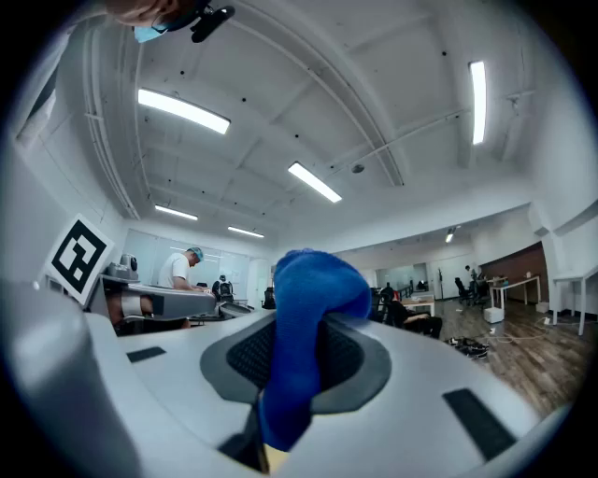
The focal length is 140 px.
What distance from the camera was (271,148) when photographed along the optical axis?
2.519 meters

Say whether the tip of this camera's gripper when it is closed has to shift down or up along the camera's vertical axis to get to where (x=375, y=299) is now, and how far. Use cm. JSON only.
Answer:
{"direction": "down", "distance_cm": 119.0}

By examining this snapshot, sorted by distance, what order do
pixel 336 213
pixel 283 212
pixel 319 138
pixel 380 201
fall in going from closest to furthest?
pixel 319 138
pixel 380 201
pixel 336 213
pixel 283 212

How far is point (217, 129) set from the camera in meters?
1.336

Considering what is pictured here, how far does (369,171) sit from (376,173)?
0.169m

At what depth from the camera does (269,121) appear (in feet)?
6.420

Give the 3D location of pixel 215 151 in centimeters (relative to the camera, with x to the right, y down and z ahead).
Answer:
(-184.7, -190.8, 246.4)

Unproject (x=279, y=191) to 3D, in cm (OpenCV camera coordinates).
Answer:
(-59.8, -136.1, 382.6)

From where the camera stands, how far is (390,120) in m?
1.533

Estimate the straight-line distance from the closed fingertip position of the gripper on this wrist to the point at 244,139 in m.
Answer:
3.141

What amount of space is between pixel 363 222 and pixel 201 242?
5.146 meters

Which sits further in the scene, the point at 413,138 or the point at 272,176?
the point at 272,176

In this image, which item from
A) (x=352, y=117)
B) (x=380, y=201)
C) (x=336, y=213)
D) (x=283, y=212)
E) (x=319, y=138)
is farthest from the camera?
(x=283, y=212)

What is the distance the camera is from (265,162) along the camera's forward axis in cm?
286.5

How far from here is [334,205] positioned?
4.114 m

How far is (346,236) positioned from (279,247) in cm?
300.0

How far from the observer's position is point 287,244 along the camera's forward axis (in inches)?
216.08

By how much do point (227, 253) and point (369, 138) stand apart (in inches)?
211.44

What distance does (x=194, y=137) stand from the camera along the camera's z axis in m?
2.047

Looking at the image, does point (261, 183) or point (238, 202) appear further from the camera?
point (238, 202)

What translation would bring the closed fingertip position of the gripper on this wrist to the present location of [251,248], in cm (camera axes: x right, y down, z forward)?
(-203.2, 31.5, 553.1)

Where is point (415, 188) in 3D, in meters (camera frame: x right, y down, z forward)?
(2.589, -1.178, 2.563)

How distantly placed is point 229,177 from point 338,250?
3.510 meters

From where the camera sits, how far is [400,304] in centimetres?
203.5

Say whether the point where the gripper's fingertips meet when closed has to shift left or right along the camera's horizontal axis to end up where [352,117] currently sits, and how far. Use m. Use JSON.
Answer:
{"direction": "right", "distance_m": 0.771}

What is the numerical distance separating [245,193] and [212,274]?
296.8 centimetres
